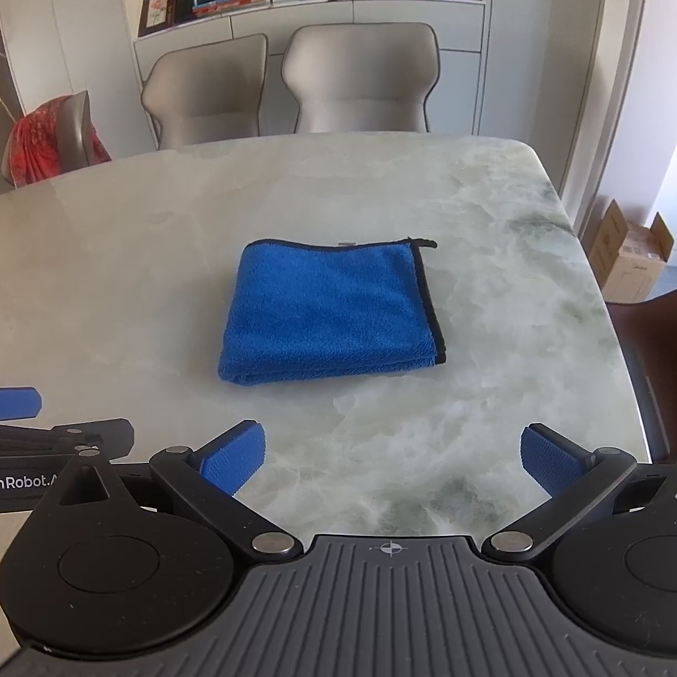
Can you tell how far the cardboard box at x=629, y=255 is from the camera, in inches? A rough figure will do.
I'd say 44 in.
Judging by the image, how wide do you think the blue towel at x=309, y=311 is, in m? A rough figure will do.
roughly 0.18 m
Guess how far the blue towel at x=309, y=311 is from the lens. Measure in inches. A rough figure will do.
About 13 in from the camera.
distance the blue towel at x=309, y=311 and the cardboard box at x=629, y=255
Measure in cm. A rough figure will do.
Straight line: 116 cm.
